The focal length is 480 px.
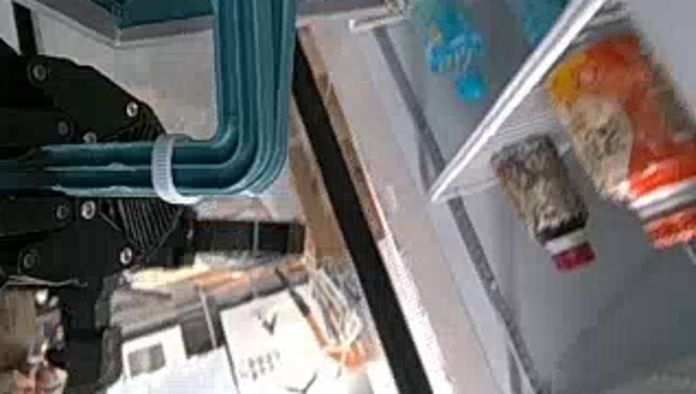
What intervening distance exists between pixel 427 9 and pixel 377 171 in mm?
221

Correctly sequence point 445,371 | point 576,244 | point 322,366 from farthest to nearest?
point 322,366 → point 445,371 → point 576,244

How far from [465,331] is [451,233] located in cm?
12.6

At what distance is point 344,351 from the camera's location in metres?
5.185

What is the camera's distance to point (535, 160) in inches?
18.95

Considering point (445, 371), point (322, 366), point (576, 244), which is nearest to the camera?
point (576, 244)

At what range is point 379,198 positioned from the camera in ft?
2.114

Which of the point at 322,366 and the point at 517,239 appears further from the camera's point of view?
the point at 322,366

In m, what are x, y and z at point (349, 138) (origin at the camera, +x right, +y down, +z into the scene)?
(0.001, -0.086, 0.698)

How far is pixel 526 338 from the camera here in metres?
0.604

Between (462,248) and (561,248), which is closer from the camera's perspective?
(561,248)

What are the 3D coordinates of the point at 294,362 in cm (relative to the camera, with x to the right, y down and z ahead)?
(-58.4, 178.6, 518.3)

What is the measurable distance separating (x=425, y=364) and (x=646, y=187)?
0.391 metres

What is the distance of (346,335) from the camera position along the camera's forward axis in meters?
5.126

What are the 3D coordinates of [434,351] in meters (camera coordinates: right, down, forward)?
(0.107, 0.192, 0.602)

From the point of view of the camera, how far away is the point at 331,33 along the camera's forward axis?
0.727 metres

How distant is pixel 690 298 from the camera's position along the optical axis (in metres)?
0.636

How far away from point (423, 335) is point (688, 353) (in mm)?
334

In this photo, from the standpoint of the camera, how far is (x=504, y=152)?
0.501 metres

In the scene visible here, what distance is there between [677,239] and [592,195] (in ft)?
1.330

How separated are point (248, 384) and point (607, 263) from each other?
5.038m

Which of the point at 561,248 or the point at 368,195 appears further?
the point at 368,195

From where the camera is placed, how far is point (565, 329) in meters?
0.612
